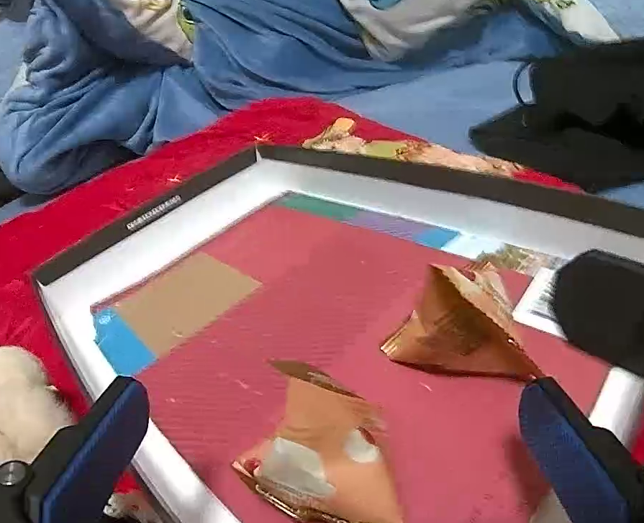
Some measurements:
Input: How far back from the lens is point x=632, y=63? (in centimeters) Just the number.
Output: 31
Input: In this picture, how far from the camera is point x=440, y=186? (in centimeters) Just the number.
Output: 24
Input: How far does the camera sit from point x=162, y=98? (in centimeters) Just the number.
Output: 67
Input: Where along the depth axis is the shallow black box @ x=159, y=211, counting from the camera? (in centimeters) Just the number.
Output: 31
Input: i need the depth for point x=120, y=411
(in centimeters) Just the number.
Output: 9
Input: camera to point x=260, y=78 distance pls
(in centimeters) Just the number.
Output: 69
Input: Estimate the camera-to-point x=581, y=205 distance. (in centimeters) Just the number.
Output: 18
